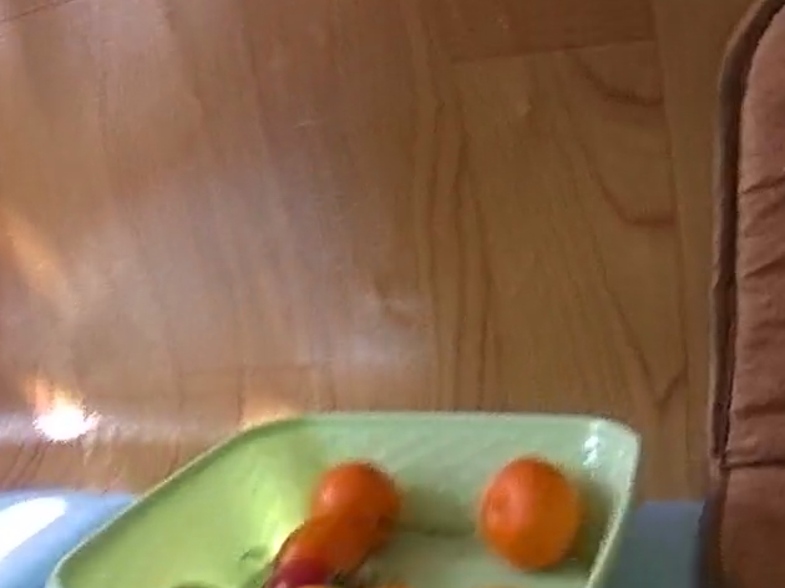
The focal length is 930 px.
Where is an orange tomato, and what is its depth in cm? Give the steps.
Pixel: (527, 515)
Edges: (504, 557), (559, 470)
Size in pixels = sqrt((559 - 504)**2 + (557 - 470)**2) = 103 px
Real size ~ 3.9 cm
Distance = focal length * real size / size in pixels = 930 * 3.9 / 103 = 35.2 cm
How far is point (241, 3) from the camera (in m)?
0.39
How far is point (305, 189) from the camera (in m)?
0.43
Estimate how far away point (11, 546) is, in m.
0.44
